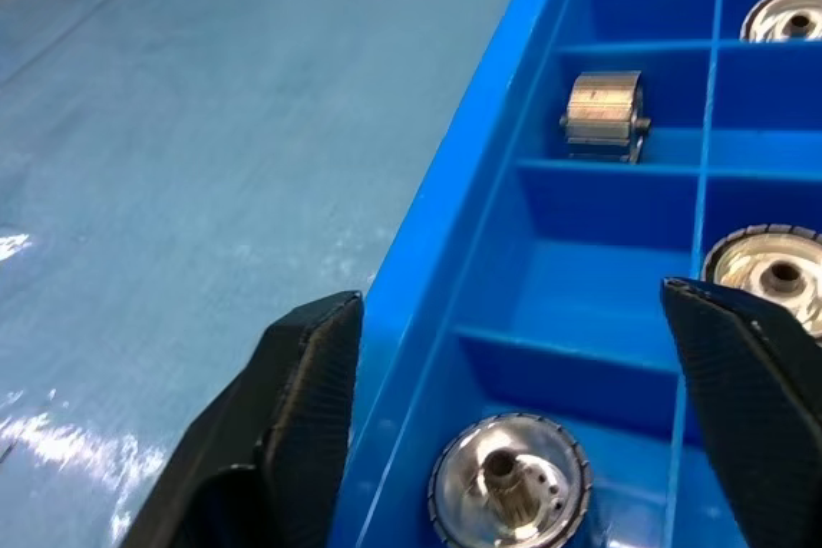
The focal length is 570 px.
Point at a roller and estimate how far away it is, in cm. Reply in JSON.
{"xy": [509, 497], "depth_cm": 12.3}
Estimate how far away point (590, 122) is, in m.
0.20
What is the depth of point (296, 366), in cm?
7.4
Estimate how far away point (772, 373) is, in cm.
7.0
